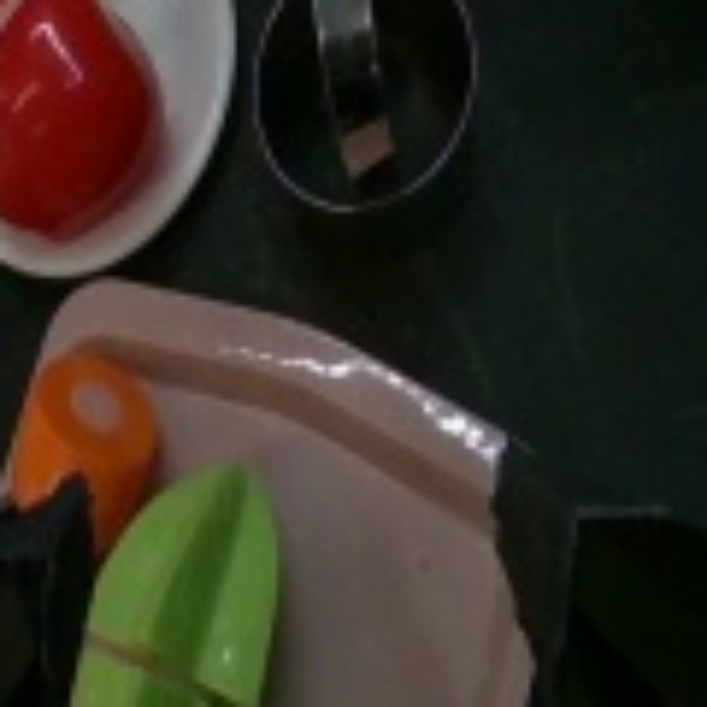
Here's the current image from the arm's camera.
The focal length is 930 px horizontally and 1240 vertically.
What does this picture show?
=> It shows a pinkish board holding an orange item and a green item, with a shiny red object in a white dish and a round metal-rimmed object on a dark surface.
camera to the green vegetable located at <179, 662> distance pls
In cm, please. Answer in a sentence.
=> The scene depth at the green vegetable located at <179, 662> is 22.2 centimeters.
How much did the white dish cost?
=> I can't tell its price from the photo.
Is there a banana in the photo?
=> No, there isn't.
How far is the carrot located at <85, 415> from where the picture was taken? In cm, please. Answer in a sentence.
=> The depth of the carrot located at <85, 415> is 24.9 centimeters.
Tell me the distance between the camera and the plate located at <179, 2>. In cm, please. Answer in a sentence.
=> The plate located at <179, 2> has a depth from the camera of 29.2 centimeters.
